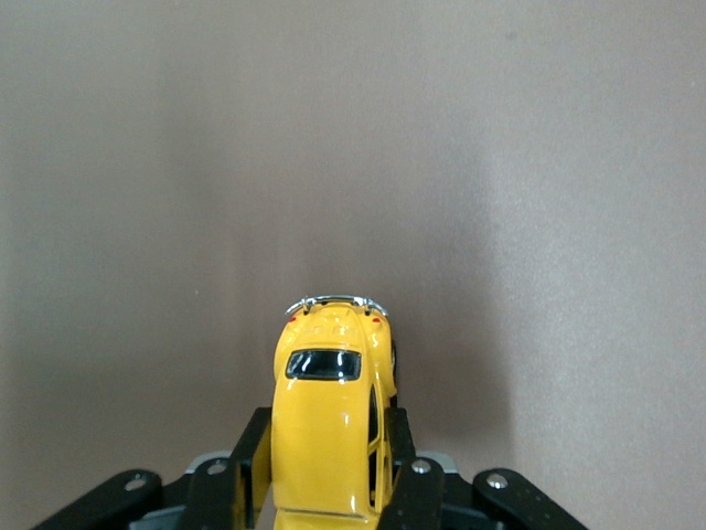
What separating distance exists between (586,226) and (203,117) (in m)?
0.169

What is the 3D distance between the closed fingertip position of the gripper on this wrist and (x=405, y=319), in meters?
0.053

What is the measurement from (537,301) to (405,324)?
2.03 inches

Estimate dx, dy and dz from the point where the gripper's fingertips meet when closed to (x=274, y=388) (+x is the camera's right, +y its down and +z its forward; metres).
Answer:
(-0.025, -0.012, 0.019)

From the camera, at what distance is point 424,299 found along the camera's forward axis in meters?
0.172

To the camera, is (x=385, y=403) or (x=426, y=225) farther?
(x=426, y=225)

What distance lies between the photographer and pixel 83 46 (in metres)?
0.208

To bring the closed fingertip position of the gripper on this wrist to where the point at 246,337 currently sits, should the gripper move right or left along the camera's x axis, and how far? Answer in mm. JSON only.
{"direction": "left", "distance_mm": 38}

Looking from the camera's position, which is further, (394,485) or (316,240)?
(316,240)

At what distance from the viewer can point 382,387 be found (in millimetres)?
147

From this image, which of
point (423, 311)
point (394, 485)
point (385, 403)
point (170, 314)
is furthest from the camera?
point (170, 314)

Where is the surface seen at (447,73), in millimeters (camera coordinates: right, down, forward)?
(37, -80, 173)

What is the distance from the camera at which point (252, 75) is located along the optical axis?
7.49 inches

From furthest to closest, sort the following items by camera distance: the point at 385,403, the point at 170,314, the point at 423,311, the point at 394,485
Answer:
the point at 170,314 → the point at 423,311 → the point at 385,403 → the point at 394,485

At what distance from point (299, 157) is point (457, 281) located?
0.085 meters

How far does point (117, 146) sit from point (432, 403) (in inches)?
7.31

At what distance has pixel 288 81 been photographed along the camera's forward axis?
0.613 feet

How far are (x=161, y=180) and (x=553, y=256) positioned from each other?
17.3cm

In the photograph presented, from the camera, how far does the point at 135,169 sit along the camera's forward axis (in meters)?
0.200

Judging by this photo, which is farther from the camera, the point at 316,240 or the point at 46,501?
the point at 46,501

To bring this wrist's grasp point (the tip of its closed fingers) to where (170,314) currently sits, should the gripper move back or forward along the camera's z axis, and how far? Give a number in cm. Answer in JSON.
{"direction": "forward", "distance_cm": 2.9}

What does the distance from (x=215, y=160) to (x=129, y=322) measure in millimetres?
85

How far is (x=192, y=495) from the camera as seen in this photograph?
102 mm

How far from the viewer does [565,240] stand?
163 millimetres

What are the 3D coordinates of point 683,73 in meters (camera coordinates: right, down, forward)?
(0.120, -0.072, 0.156)

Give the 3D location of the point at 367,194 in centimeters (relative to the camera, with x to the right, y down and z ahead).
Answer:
(0.5, -3.1, 17.8)

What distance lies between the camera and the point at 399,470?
115mm
